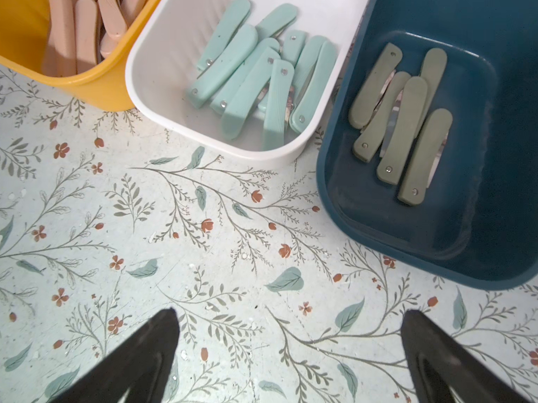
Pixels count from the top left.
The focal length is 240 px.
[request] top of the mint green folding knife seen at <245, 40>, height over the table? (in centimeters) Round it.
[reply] 3 centimeters.
